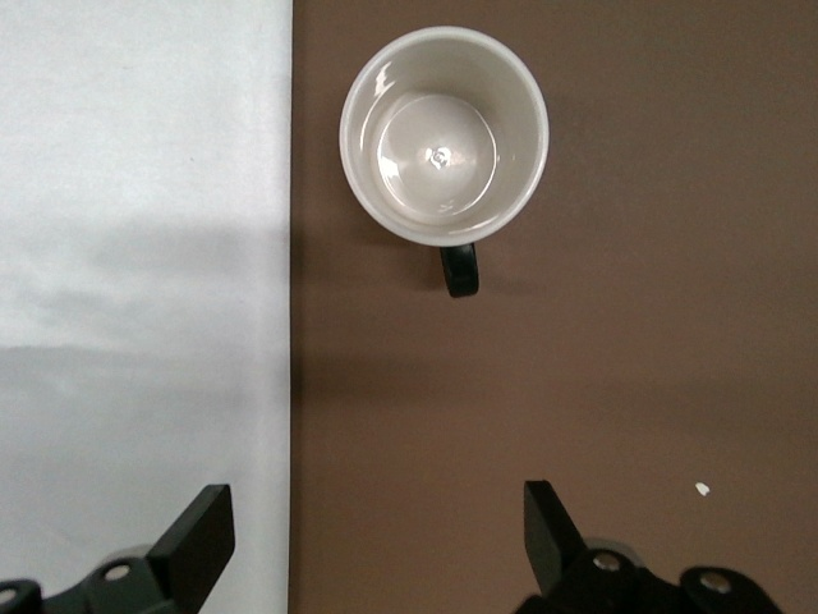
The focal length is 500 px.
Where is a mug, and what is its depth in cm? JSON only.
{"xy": [444, 137], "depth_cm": 29.9}
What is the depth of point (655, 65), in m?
0.291
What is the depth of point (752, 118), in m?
0.295
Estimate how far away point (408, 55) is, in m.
0.240
